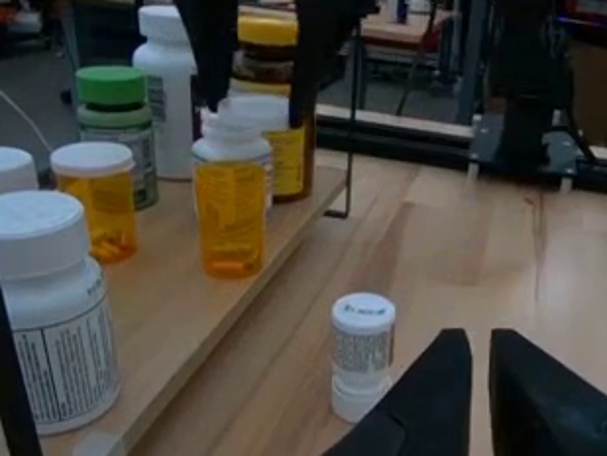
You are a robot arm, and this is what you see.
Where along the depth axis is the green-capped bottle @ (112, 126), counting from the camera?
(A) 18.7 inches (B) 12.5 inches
(A)
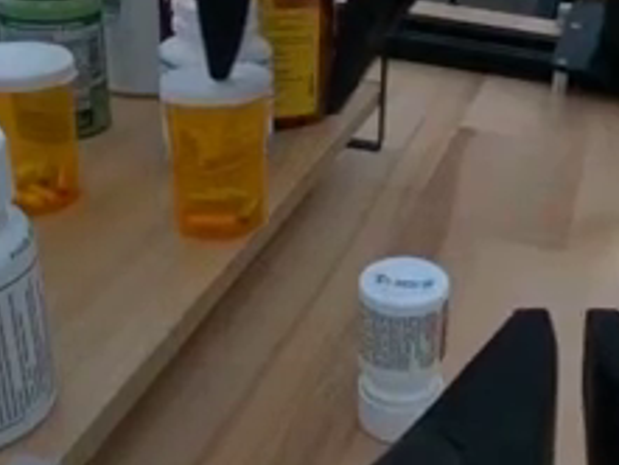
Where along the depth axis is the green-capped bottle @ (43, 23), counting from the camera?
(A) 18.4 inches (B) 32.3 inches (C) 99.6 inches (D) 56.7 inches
(A)
